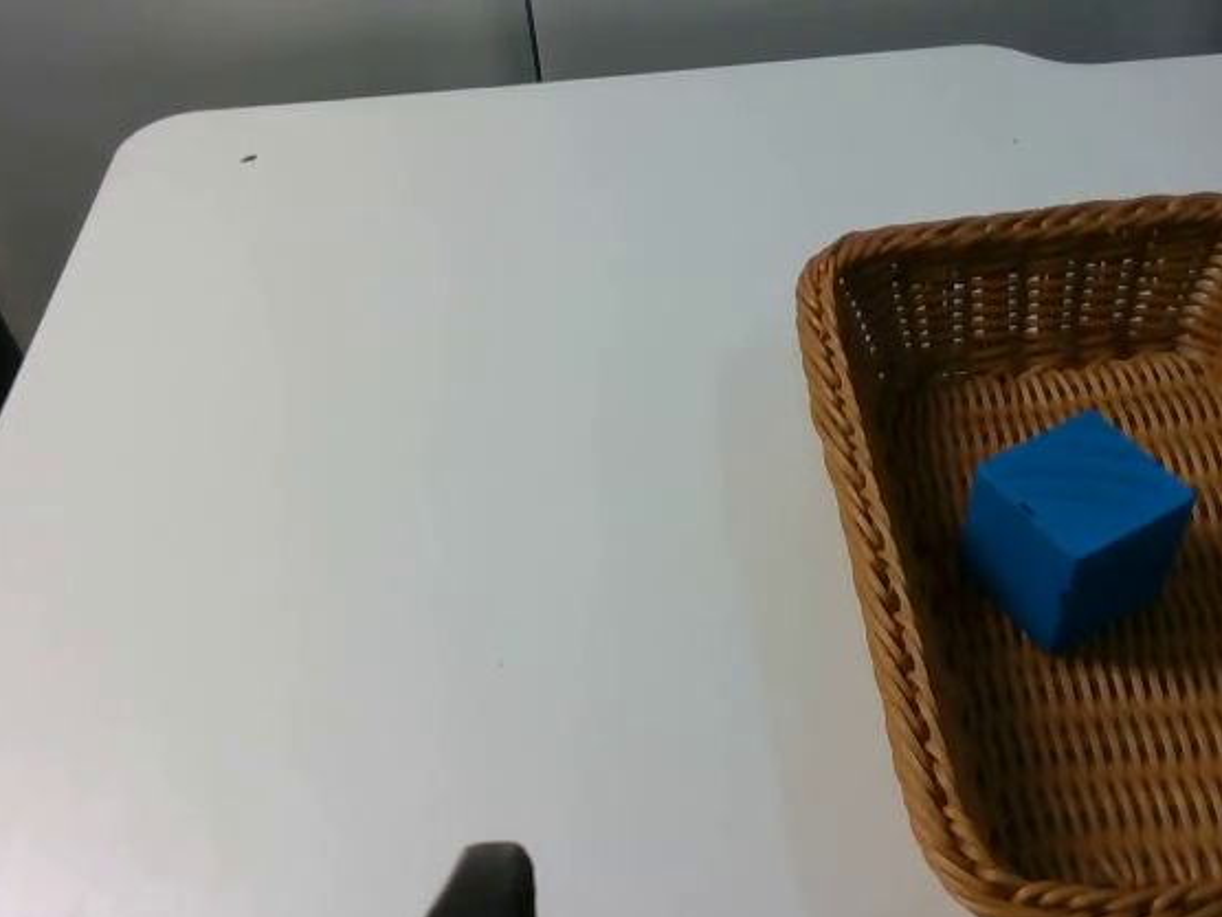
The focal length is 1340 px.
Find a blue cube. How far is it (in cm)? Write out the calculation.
Position in the image: (1075, 528)
Edges: (993, 594), (1152, 456)
Span in pixels = sqrt((1152 - 993)**2 + (594 - 456)**2) = 211 px
Actual span ~ 6.9 cm
Distance = focal length * actual span / span in pixels = 1340 * 6.9 / 211 = 43.8 cm
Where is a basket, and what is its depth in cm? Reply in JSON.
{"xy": [878, 590], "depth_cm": 42.4}
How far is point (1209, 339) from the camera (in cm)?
54.9
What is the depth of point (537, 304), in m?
0.645
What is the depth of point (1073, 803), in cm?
42.9
